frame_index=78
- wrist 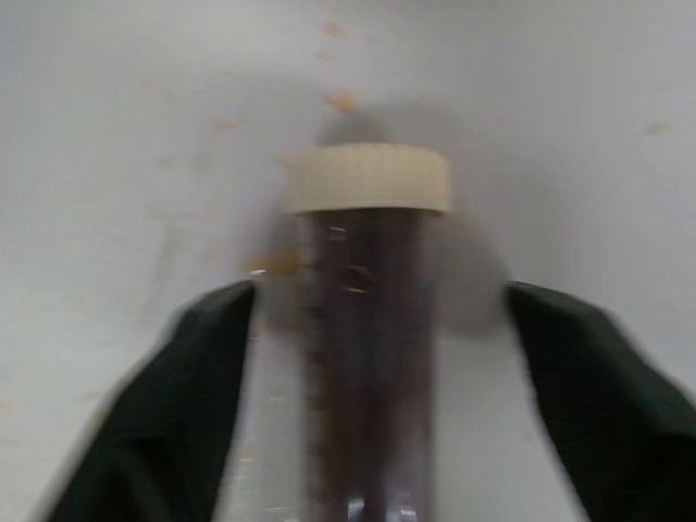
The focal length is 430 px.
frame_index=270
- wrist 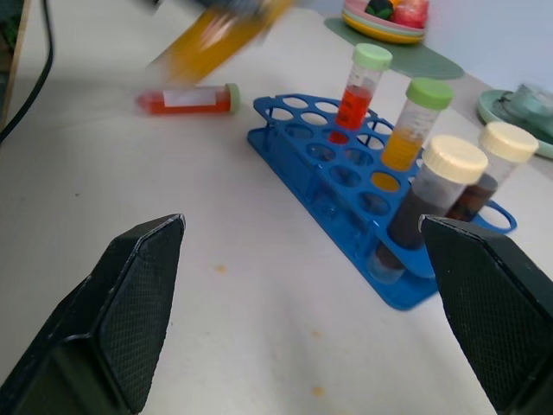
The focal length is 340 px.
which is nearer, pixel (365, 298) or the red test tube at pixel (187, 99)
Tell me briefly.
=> Pixel (365, 298).
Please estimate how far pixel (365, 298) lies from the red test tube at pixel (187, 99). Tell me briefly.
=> Roughly 277 mm.
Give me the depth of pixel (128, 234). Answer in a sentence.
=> I'd say 74 mm.
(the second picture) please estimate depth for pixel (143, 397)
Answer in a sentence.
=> It's 70 mm away.
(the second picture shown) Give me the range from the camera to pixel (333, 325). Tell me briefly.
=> Around 230 mm.
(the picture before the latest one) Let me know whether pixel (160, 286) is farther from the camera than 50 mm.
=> Yes
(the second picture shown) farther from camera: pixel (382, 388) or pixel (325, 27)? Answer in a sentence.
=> That would be pixel (325, 27).
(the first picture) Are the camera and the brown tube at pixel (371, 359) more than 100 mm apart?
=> No
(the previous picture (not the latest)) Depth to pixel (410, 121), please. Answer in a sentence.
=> It's about 106 mm away.
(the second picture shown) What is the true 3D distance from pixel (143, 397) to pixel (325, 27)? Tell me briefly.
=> About 828 mm.
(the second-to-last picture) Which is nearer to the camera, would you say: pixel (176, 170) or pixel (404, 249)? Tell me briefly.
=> Pixel (404, 249), by the look of it.
